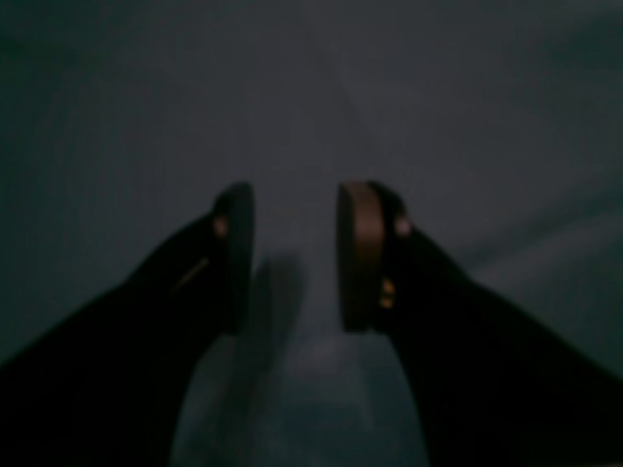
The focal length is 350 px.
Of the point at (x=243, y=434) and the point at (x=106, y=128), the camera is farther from the point at (x=243, y=434).
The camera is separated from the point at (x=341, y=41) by 12.3 centimeters.
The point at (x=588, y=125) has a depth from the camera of 12.3 centimeters.
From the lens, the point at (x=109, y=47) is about 13.1 centimeters away.
